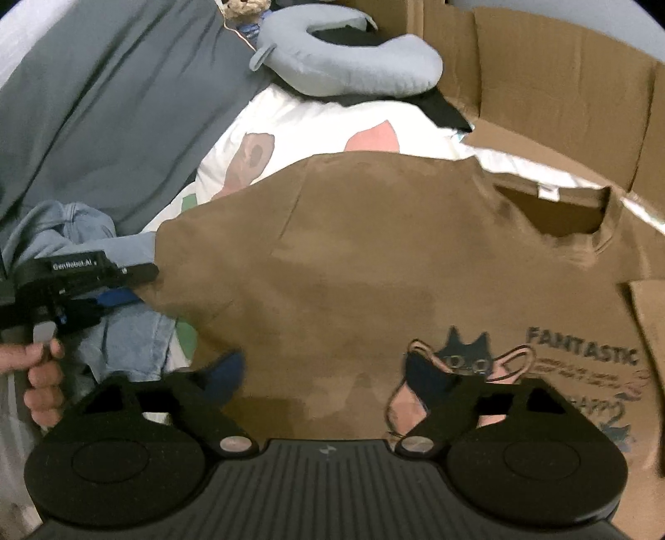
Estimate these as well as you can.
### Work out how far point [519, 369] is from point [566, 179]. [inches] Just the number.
10.2

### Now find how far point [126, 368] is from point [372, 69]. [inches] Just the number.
17.9

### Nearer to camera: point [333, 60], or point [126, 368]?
point [126, 368]

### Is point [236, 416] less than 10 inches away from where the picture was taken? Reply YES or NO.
YES.

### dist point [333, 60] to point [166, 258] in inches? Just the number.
12.7

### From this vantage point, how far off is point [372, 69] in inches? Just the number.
12.9

